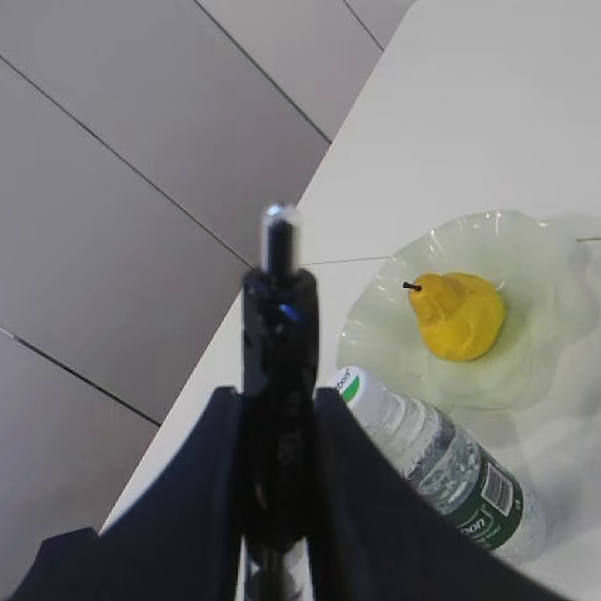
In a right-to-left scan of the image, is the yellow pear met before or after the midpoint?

before

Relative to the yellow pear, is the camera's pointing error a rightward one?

no

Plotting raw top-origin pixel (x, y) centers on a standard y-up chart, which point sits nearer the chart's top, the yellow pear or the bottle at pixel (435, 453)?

the bottle

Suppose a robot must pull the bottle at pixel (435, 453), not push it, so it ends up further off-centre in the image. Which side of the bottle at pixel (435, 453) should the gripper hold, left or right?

right

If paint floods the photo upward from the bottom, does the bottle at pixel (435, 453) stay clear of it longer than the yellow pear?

no

